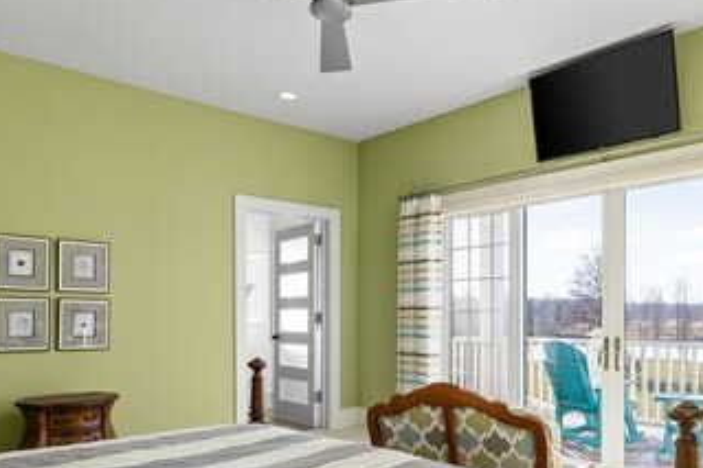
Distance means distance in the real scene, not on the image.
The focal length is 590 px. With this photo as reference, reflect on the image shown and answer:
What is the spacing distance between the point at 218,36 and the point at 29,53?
1.33 meters

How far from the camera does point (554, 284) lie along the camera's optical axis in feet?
15.0

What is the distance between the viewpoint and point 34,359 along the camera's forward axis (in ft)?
13.2

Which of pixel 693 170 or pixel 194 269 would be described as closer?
pixel 693 170

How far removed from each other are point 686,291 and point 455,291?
1.92m

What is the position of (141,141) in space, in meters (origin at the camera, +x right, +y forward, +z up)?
(-1.50, 4.66, 0.64)

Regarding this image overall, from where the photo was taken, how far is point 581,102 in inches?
152

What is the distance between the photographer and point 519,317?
455cm

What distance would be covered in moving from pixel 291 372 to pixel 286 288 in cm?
89

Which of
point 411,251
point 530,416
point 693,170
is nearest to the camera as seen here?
point 530,416

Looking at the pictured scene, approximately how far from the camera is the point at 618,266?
12.5ft

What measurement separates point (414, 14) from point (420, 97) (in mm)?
1314

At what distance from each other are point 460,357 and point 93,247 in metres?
2.97

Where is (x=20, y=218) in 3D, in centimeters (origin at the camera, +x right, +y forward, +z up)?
(-210, 412, 6)

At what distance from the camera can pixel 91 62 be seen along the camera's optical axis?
170 inches

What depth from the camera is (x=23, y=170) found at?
4.17 m

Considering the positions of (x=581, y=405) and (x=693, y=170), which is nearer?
(x=693, y=170)

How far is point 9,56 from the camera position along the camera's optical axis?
167 inches

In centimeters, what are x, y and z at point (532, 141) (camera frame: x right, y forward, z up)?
(135, 435, 66)

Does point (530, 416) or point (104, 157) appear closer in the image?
point (530, 416)

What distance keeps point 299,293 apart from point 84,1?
3.33 meters

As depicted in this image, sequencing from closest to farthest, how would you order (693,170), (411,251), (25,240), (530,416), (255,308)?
(530,416)
(693,170)
(25,240)
(411,251)
(255,308)

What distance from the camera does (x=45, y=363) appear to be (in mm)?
4067
